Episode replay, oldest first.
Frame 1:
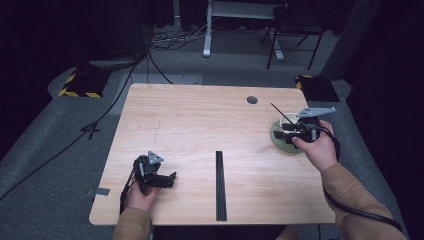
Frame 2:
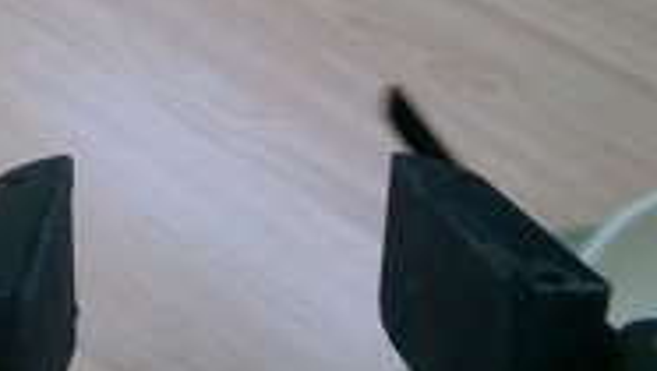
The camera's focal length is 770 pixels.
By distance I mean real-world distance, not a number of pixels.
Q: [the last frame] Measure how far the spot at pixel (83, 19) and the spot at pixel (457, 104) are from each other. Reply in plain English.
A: Estimated: 15.4 centimetres.
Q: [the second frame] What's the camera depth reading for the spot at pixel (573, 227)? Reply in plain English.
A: The camera is 28.6 centimetres from the spot at pixel (573, 227).
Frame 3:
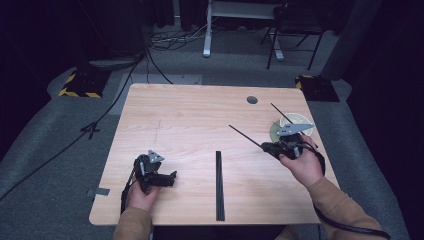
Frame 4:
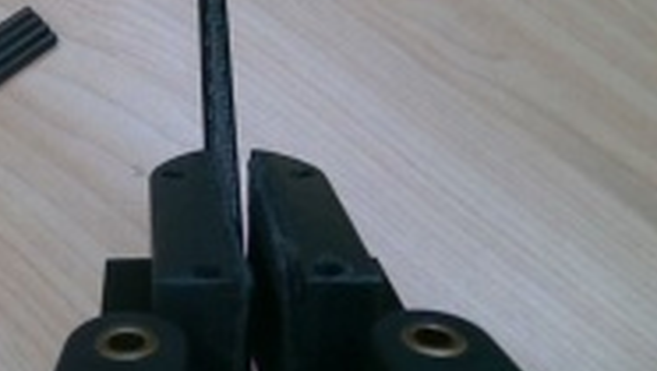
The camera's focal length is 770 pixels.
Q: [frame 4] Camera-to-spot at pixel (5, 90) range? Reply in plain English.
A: Its depth is about 23.7 centimetres.
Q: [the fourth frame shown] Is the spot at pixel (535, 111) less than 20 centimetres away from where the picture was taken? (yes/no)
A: no
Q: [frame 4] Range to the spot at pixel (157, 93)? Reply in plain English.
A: Around 24.7 centimetres.
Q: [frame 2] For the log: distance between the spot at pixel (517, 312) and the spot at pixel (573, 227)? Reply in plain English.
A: It comes to 22.0 centimetres.
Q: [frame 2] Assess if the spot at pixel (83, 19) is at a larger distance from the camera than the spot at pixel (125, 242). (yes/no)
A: yes
